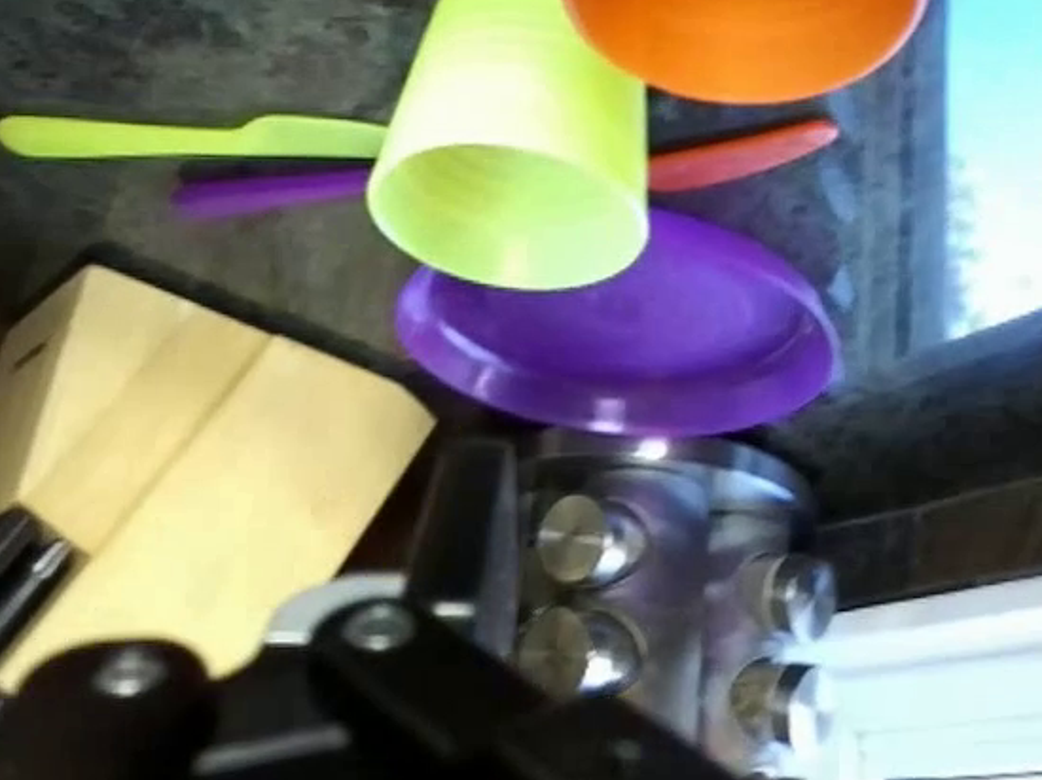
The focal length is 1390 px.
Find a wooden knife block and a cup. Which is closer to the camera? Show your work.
Wooden knife block: pixel (194, 442), depth ≈ 61.0 cm
Cup: pixel (504, 186), depth ≈ 40.2 cm
Comparison: 40.2 < 61.0
Closer: cup
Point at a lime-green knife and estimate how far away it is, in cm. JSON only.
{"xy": [285, 135], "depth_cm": 50.0}
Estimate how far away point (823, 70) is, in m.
0.307
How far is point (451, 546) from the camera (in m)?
0.132
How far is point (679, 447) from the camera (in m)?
0.679
